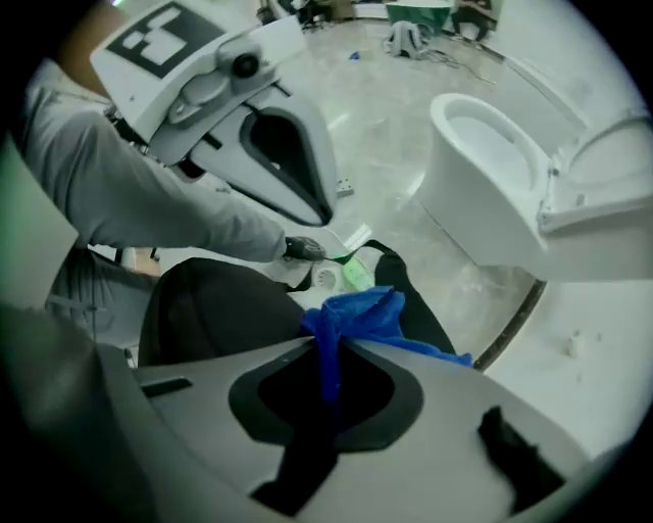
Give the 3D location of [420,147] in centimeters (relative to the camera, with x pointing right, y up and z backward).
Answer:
(50.5, 63.8, -65.7)

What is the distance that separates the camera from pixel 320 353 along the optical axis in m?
0.093

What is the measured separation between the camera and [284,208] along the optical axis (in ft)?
0.356

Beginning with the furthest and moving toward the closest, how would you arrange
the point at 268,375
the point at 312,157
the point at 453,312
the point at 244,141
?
the point at 453,312 > the point at 312,157 > the point at 244,141 > the point at 268,375

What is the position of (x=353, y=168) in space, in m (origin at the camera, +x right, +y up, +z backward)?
(0.128, 0.506, -0.738)

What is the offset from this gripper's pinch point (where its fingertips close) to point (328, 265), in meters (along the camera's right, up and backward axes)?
(0.000, 0.043, -0.596)

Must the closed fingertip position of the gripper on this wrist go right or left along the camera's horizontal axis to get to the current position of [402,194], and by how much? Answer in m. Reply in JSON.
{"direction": "right", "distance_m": 0.360}

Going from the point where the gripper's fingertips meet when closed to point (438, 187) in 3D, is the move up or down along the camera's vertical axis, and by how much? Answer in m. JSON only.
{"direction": "up", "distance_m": 0.325}

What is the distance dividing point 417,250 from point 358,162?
54.9 cm

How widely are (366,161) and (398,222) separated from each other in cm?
37.6

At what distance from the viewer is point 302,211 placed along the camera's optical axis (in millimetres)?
113

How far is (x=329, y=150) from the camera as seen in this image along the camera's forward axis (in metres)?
0.115

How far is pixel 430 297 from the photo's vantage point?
2.007 feet

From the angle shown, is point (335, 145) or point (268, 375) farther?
point (335, 145)

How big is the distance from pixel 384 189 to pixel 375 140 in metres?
0.339

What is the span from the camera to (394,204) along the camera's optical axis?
67.4 cm

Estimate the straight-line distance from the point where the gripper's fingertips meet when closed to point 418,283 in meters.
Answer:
0.661

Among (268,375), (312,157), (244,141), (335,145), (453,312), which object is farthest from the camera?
(335,145)

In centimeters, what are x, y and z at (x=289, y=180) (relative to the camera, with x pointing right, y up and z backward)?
(-3.0, 6.1, -10.4)

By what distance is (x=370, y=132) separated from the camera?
733 millimetres

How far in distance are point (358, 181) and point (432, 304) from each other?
2.277 feet

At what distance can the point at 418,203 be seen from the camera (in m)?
0.645

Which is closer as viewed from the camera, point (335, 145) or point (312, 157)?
point (312, 157)

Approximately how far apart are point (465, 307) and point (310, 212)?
818 millimetres

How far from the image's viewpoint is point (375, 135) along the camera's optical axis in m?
0.724

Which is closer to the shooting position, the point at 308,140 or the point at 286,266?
the point at 308,140

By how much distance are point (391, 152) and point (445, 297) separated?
2.578ft
